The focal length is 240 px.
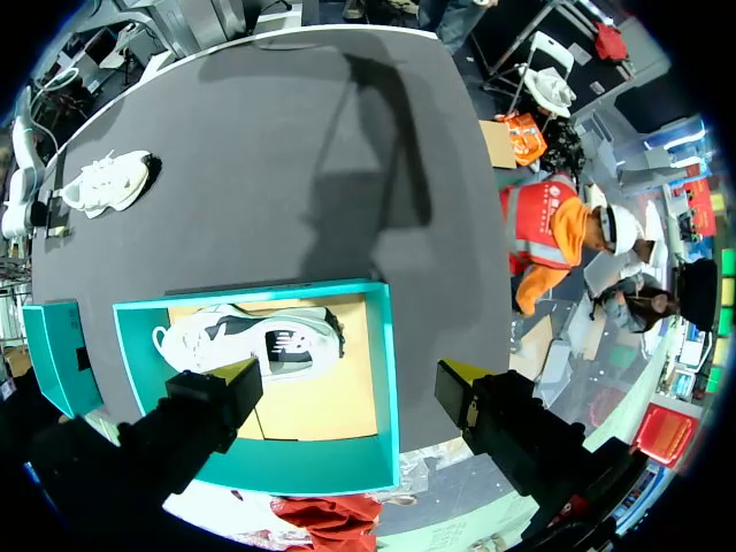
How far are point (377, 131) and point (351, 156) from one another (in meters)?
0.07

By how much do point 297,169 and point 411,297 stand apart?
0.28 meters

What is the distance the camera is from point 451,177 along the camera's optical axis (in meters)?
0.39

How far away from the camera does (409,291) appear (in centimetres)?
38.7

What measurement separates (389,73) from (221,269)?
0.51 m

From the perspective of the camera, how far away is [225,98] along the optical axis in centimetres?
34.3

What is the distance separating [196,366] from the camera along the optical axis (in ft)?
0.87

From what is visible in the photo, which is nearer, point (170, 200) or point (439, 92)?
point (170, 200)

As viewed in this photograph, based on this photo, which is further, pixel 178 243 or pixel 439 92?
pixel 439 92

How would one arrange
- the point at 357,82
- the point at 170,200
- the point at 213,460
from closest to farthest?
the point at 213,460 < the point at 170,200 < the point at 357,82

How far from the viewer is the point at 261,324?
26.7 centimetres

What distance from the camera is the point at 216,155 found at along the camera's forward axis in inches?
13.66

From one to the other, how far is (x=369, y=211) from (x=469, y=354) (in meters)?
0.31

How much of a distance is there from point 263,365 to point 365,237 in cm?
23.8

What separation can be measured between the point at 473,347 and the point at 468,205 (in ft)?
0.86

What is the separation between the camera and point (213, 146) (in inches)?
13.59

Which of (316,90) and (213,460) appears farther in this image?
(316,90)

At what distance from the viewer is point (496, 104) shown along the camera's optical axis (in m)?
1.29

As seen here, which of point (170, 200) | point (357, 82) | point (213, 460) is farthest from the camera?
point (357, 82)

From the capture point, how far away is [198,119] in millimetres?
338

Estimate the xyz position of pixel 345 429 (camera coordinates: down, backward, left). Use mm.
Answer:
(273, -369, 26)

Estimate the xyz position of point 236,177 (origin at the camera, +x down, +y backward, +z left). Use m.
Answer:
(-0.166, -0.353, 0.210)

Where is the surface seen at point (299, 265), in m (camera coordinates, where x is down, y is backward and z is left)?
(-0.016, -0.367, 0.093)
